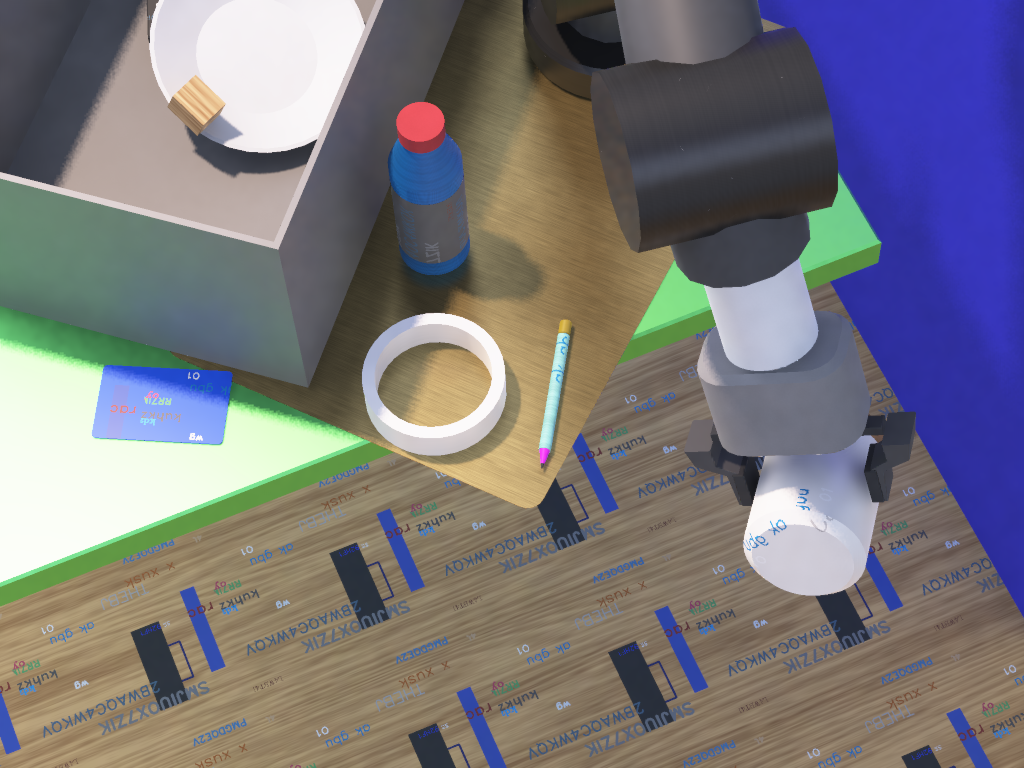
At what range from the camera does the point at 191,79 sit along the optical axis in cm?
170.0

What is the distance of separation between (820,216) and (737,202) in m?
0.430

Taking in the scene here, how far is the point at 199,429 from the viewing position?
5.395ft

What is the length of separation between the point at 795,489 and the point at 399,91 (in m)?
0.430

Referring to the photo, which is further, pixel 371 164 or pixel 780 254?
pixel 371 164

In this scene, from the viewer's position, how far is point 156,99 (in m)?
1.770

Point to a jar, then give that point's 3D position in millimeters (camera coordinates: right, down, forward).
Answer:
(812, 520), at (169, 77, 1424)

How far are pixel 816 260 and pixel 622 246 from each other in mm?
130

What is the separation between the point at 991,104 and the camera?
211.3cm

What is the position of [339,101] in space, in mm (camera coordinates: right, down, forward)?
(-106, -174, 1559)

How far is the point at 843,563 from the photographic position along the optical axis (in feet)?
4.718

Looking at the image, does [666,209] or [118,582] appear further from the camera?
[118,582]

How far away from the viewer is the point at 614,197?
1.346 metres

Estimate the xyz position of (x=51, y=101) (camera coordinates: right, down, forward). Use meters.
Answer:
(-0.321, -0.197, 1.772)

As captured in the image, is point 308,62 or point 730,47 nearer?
point 730,47

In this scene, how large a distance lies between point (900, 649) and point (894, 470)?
199 mm

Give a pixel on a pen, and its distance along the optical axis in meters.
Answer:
[554, 390], 1.641 meters

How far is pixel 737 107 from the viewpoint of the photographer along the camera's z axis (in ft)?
4.177

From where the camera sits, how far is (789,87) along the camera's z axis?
1276 mm
